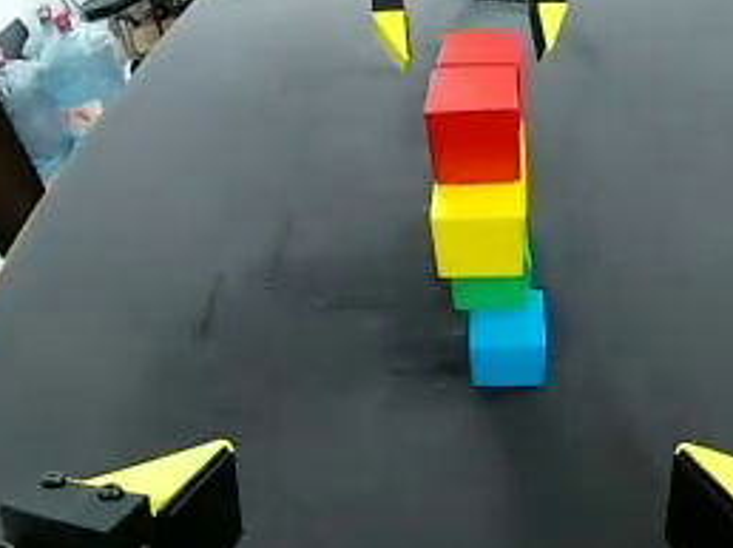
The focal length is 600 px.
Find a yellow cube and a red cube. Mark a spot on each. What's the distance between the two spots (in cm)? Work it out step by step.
Yellow cube: pixel (475, 220), depth ≈ 19.6 cm
Red cube: pixel (470, 106), depth ≈ 18.9 cm
Difference across the image ≈ 3.6 cm
Depth difference = 19.6 - 18.9 = 0.7 cm
Straight-line distance = √(difference across the image² + depth difference²) = √(3.6² + 0.7²) = 3.7 cm
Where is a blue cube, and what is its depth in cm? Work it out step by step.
Pixel: (509, 342)
Edges: (470, 339), (546, 339)
Size in pixels = 546 - 470 = 76 px
Actual size ≈ 3.0 cm
Depth = focal length · actual size / size in pixels = 600 · 3.0 / 76 = 23.7 cm
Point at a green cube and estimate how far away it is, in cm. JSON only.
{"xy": [475, 293], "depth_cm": 23.0}
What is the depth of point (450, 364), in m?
0.259
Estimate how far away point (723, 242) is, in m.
0.298
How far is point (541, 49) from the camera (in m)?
0.373
